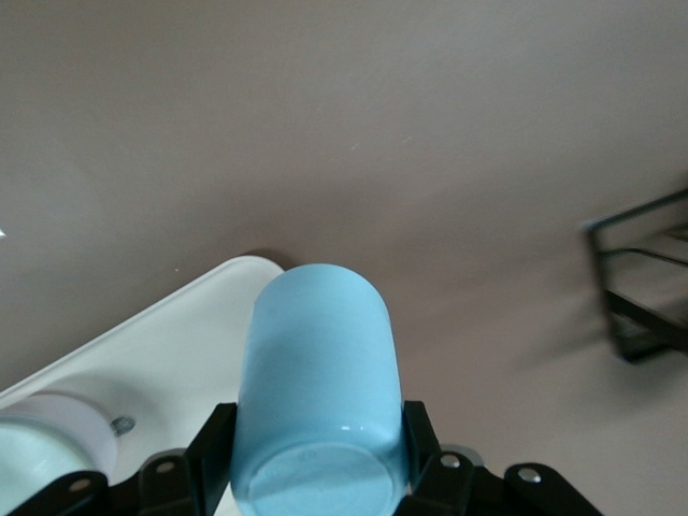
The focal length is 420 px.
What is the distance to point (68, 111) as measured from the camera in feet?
0.95

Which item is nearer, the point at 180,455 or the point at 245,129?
the point at 180,455

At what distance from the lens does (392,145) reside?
0.31 metres

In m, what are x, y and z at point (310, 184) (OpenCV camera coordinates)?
(-0.028, -0.059, 0.311)

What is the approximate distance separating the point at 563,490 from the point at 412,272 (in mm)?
241

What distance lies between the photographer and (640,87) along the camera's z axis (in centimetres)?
30.2

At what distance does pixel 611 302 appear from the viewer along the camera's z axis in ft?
1.10

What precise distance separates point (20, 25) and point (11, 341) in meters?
0.24

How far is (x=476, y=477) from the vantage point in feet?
0.36

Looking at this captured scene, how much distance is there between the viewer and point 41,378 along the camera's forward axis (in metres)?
0.34

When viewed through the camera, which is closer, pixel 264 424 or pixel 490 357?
pixel 264 424

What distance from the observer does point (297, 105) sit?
0.29 meters

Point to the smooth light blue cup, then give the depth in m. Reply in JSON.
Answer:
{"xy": [316, 399], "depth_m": 0.123}

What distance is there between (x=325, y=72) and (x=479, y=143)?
4.87 inches

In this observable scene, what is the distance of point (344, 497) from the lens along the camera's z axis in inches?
4.87

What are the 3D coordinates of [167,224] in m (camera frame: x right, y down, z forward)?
(-0.137, -0.029, 0.315)

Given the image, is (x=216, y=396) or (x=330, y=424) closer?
(x=330, y=424)

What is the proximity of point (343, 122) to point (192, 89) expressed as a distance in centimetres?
10.7
